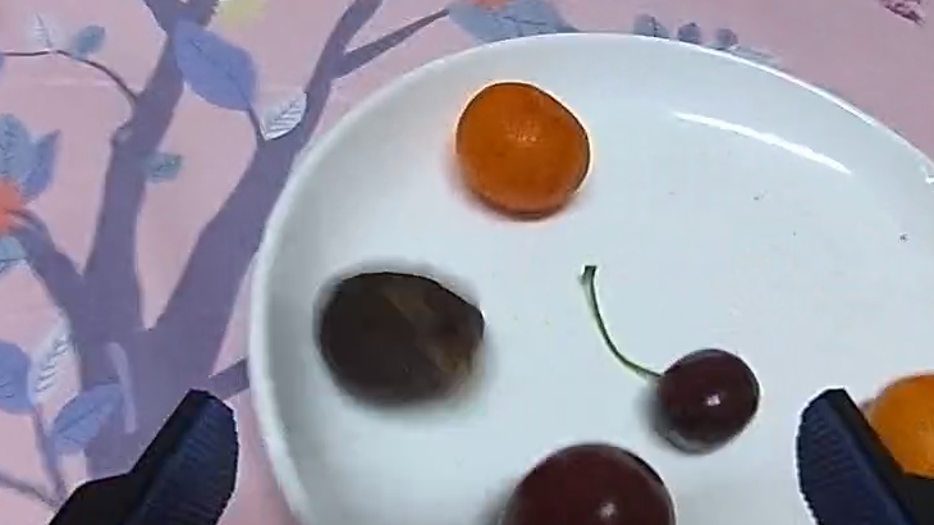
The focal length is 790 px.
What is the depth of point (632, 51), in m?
0.299
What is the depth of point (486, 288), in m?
0.240
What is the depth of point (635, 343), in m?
0.234
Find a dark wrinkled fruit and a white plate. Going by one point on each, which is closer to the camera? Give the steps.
Dark wrinkled fruit: pixel (401, 336), depth: about 18.6 cm
White plate: pixel (750, 214), depth: about 28.2 cm
Compare the depths: 18.6 < 28.2
Closer: dark wrinkled fruit
